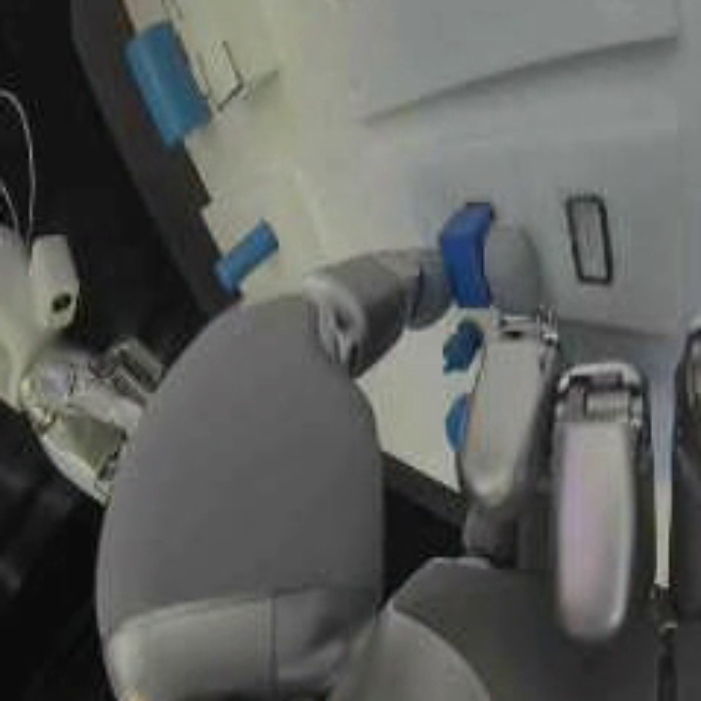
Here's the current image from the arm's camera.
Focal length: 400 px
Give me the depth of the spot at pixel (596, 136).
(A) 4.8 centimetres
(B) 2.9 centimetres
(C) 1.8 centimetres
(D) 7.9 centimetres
(D) 7.9 centimetres
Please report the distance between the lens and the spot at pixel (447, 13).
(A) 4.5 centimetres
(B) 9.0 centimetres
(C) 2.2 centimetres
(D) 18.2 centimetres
(B) 9.0 centimetres
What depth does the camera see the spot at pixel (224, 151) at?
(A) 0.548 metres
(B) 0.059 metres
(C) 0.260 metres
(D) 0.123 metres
(C) 0.260 metres
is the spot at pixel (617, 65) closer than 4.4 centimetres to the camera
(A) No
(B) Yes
(A) No
